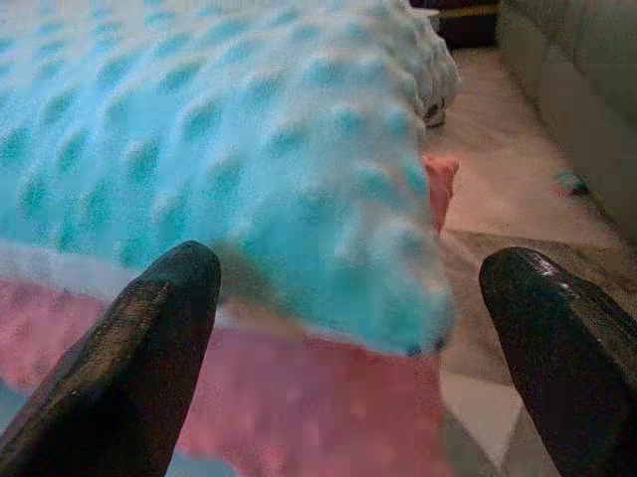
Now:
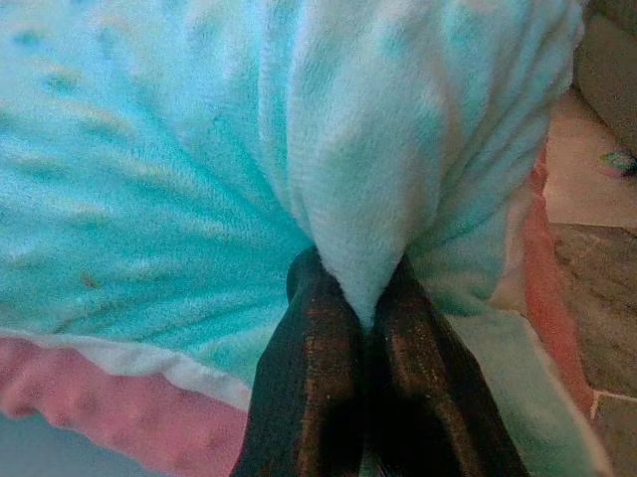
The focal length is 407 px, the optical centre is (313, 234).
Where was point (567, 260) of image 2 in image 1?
hidden
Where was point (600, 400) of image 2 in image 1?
hidden
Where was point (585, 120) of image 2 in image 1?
[541, 140]
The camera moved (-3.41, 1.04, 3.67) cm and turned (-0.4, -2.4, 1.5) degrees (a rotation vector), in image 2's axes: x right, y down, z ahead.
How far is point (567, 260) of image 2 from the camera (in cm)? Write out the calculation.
Same point in image 1: hidden, so can't triangulate
Depth by eye ≈ 67.3 cm
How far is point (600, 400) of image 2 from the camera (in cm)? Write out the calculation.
Same point in image 1: hidden, so can't triangulate
Depth by eye ≈ 48.7 cm
